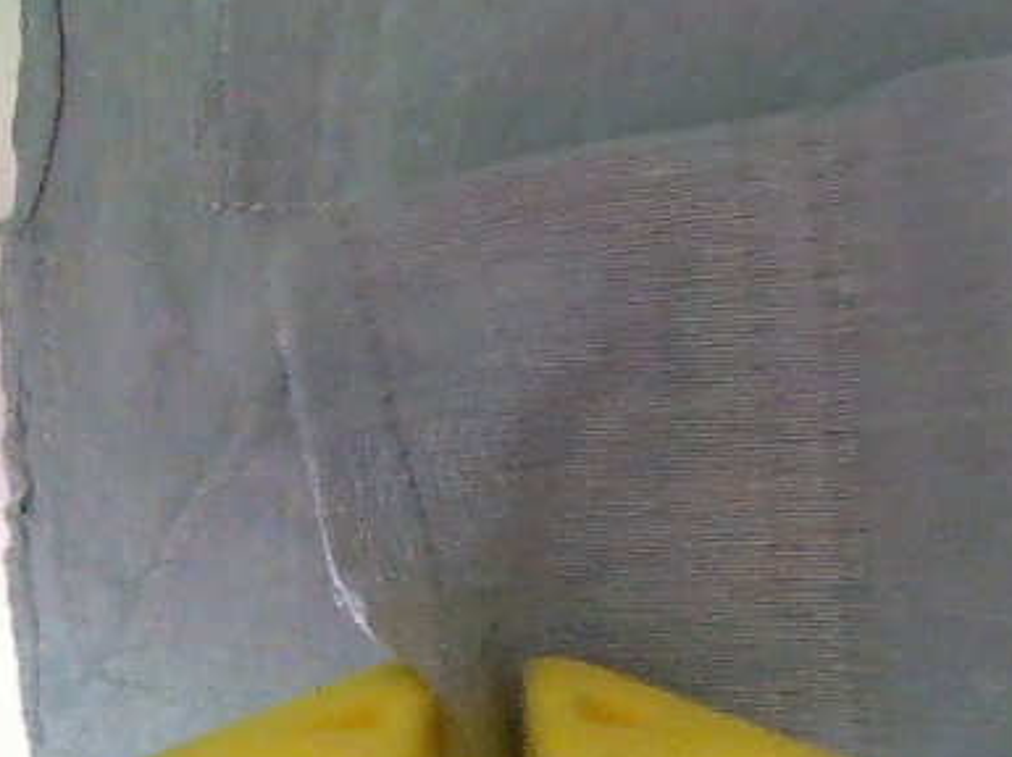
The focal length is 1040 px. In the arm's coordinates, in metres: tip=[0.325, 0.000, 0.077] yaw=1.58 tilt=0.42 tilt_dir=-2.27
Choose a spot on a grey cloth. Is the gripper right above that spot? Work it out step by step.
Grey cloth: pixel (837, 400)
Spot straight below the gripper: (559, 579)
Offset right in the image ~ 0.030 m
Offset up in the image ~ 0.020 m
Image right, in the arm's axes = (cos(yaw), sin(yaw)) = (cos(1.58), sin(1.58)) = (-0.009, 1.000)
Image up, in the arm's axes = (-sin(yaw), cos(yaw)) = (-1.000, -0.009)
Move = offset right * image right + offset up * image up = 0.030 * (-0.009, 1.000) + 0.020 * (-1.000, -0.009) = (-0.020, 0.030) m
Target = tip + move = (0.325, 0.000) + (-0.020, 0.030) = (0.305, 0.030) m
Length of the move = sqrt((-0.020)**2 + 0.030**2) = 0.036 m
Lined up (within 0.02 m)? 0.036 >= 0.02, so no
